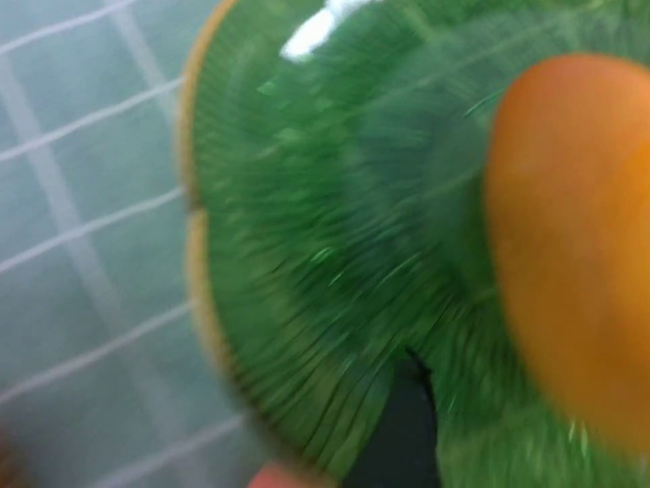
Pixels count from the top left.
Query: How far is the orange-yellow mango located at (619, 257) from where the picture was taken? No need to be exact. Tell me briefly.
Result: Maybe 141 millimetres.
Query: Distance from the green plate located at (314, 224) to the orange-yellow mango located at (619, 257)? No need to be exact. Tell me briefly.
Result: 96 millimetres or so.
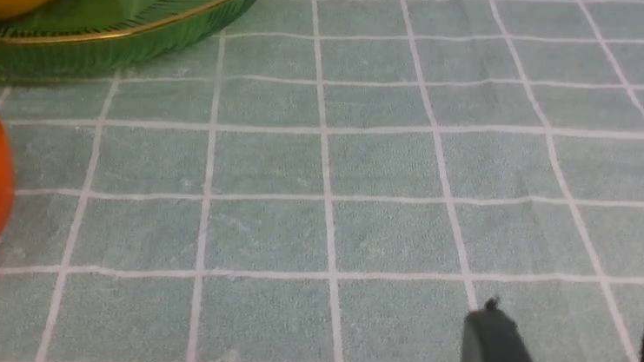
Query: How far is the spot at (612, 66) from where the picture was taken? No need to be exact. Tell me briefly.
Result: Maybe 397 millimetres.
Query: Distance from the spot at (612, 66) to the spot at (142, 315)? No need to be exact. Tell me briefly.
Result: 262 millimetres or so.
